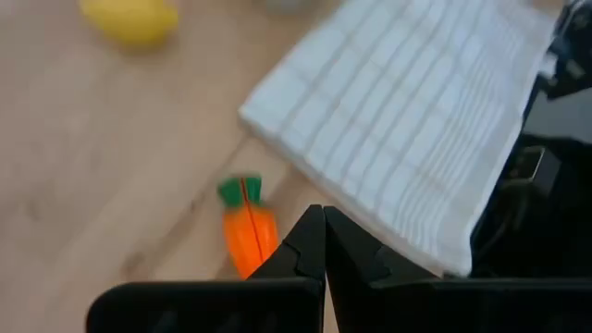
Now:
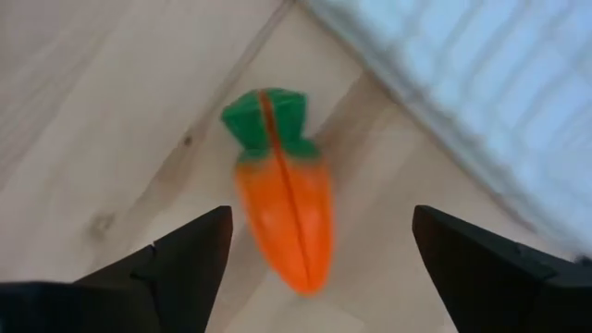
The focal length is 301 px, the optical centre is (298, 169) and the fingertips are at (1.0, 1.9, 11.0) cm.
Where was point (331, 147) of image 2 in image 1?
[275, 205]
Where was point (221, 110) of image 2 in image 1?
[214, 187]
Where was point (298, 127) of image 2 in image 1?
[258, 192]
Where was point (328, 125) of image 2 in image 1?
[273, 193]
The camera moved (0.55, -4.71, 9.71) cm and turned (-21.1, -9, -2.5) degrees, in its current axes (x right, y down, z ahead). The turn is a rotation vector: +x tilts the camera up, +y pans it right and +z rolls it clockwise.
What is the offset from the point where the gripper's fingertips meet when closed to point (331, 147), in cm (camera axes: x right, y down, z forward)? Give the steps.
Match in image 1: (275, 205)
Lens distortion: small
With the camera's turn undone = (275, 205) rotated by (21.1, 9, 2.5) degrees = (324, 92)
Parallax in y = 92 - 147 = -55 px
Pixels from centre = 92 - 169 = -77 px
Depth = (focal length * move down - pixels from centre * move ahead) / parallax = (301 * (-4.71) - (-77) * 9.71) / (-55) = (-1417.71 - (-747.67)) / (-55) = -670.04 / (-55) = 12.2 cm
Right of the camera = (x - centre x) * depth / focal length = (331 - 298) * 12.2 / 301 = 1.3 cm
Down from the camera = (y - centre y) * depth / focal length = (147 - 169) * 12.2 / 301 = -0.9 cm
Offset = (right, down, depth) - fingertips = (1.3, -0.9, 12.2) - (1.0, 1.9, 11.0) = (0.3, -2.8, 1.2) cm
Between the fingers? no
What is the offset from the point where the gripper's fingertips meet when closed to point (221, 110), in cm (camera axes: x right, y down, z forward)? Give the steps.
Match in image 1: (214, 187)
Lens distortion: small
With the camera's turn undone = (214, 187) rotated by (21.1, 9, 2.5) degrees = (263, 71)
Parallax in x = 263 - 221 = 42 px
Pixels from centre = 263 - 298 = -35 px
Depth = (focal length * move right - pixels from centre * move ahead) / parallax = (301 * 0.55 - (-35) * 9.71) / 42 = (165.55 - (-339.85)) / 42 = 505.4 / 42 = 12.0 cm
Right of the camera = (x - centre x) * depth / focal length = (221 - 298) * 12.0 / 301 = -3.1 cm
Down from the camera = (y - centre y) * depth / focal length = (110 - 169) * 12.0 / 301 = -2.4 cm
Offset = (right, down, depth) - fingertips = (-3.1, -2.4, 12.0) - (1.0, 1.9, 11.0) = (-4.1, -4.3, 1.0) cm
Between the fingers? no
